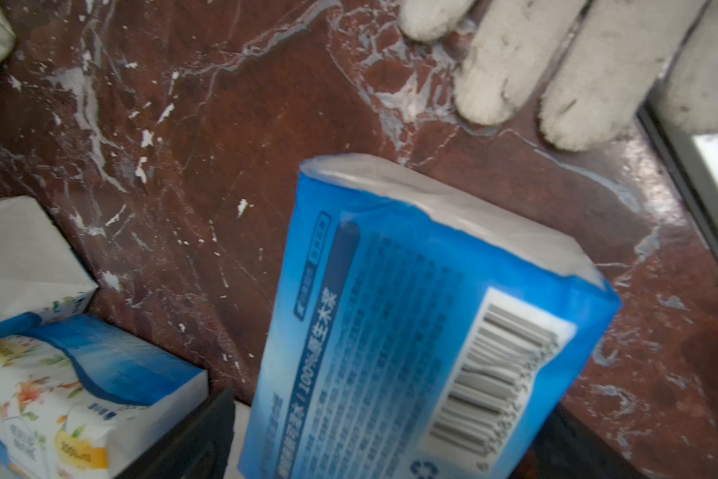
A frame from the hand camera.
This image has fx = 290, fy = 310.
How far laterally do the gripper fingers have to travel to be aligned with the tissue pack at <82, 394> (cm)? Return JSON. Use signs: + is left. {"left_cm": 18.3}
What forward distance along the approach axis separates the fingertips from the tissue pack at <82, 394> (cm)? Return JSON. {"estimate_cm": 5.4}
